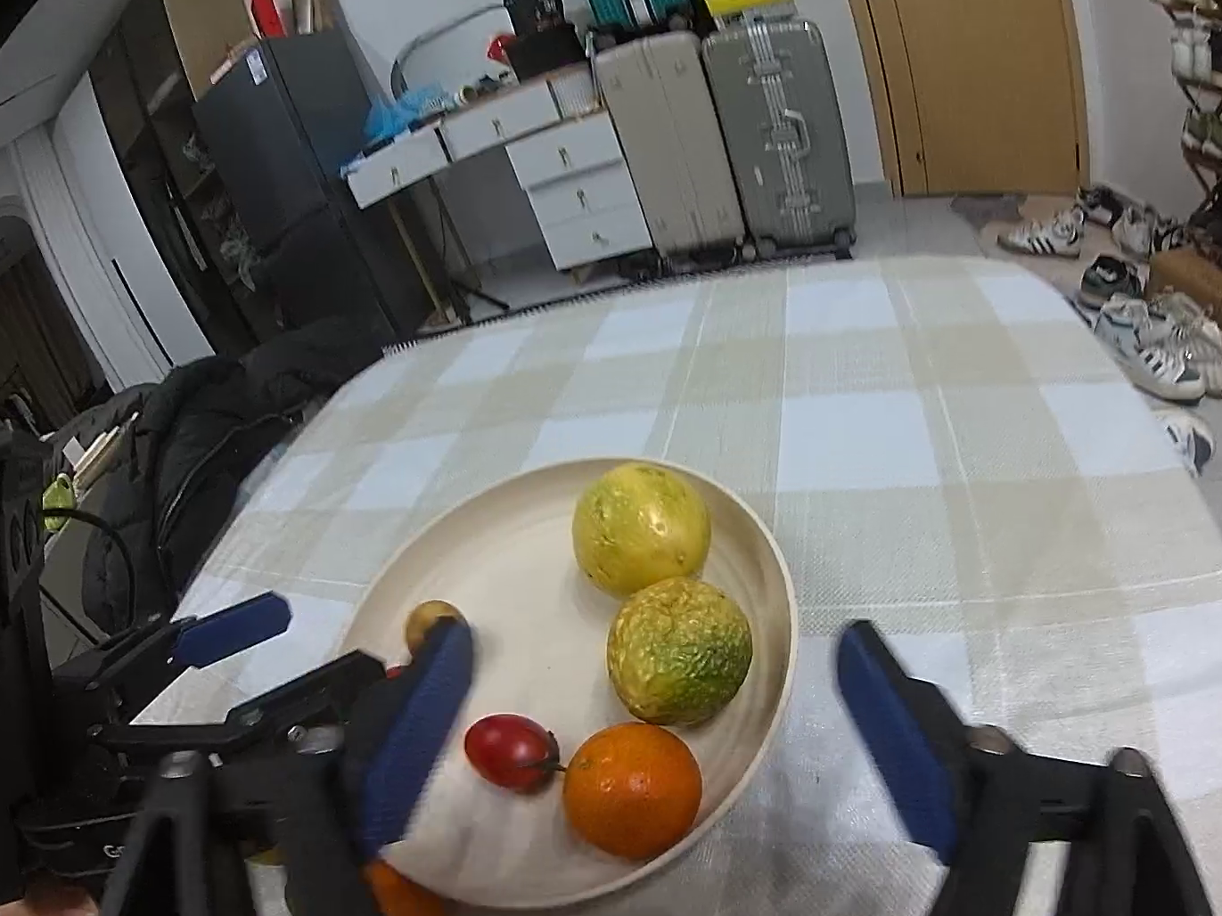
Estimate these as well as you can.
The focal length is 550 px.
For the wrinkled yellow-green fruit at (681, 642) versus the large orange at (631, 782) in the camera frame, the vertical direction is up.
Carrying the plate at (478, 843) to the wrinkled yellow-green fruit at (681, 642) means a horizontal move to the right in the frame.
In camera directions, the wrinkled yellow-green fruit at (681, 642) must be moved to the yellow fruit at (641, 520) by 12 mm to the left, 34 mm up and 36 mm forward.
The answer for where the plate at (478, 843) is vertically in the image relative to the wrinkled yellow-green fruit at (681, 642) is down.
